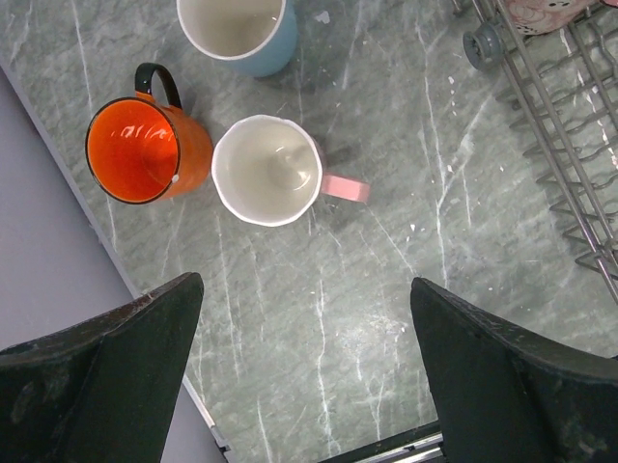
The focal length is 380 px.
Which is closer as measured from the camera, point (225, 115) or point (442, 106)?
point (442, 106)

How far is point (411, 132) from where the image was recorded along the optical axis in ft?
1.208

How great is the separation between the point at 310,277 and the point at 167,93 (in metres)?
0.234

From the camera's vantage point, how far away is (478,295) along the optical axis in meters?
0.388

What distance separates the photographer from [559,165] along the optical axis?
354 millimetres

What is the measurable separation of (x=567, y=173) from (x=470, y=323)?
34.0cm

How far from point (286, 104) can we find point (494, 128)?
20.3 centimetres

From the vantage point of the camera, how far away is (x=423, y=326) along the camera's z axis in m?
0.133

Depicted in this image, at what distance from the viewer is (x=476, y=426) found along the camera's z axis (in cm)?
9.3

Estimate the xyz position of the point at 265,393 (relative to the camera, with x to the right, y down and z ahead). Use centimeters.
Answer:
(-5.0, 18.6, 44.1)

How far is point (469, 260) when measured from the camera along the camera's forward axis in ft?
1.256

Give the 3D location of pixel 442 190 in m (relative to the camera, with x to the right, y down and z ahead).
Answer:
(0.134, -0.043, 0.374)

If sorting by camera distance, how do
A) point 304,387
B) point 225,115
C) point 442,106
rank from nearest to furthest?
point 442,106, point 225,115, point 304,387

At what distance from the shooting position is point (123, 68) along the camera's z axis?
0.394 m

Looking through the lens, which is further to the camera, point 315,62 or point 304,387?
point 304,387

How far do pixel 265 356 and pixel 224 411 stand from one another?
0.302ft

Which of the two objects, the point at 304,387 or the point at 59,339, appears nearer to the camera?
the point at 59,339

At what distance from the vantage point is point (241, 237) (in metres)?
0.410

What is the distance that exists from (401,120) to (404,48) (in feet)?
0.215

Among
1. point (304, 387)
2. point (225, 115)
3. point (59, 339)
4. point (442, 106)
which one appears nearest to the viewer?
point (59, 339)

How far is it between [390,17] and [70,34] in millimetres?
332

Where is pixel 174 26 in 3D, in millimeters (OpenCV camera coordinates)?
(-135, -211, 380)

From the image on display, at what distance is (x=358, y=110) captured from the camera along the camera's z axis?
14.61 inches
